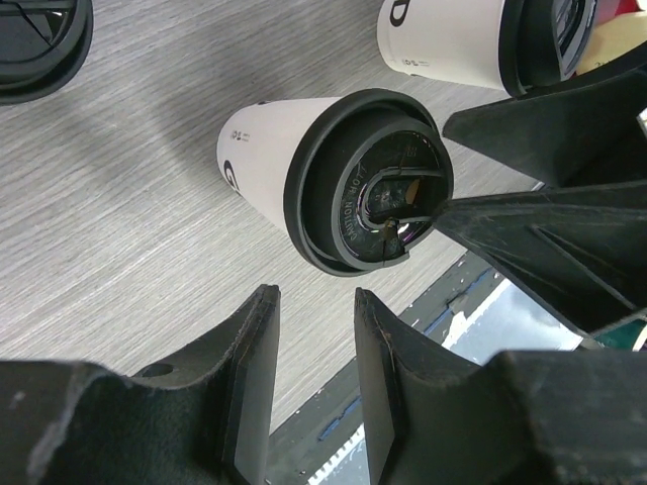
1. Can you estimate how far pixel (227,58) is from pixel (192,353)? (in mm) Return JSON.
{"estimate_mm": 205}
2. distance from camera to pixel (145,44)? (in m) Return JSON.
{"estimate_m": 0.207}
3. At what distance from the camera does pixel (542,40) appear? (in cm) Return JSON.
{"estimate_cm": 20.8}
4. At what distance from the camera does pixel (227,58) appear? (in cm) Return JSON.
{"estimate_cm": 23.6}
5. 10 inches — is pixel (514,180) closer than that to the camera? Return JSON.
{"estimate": false}
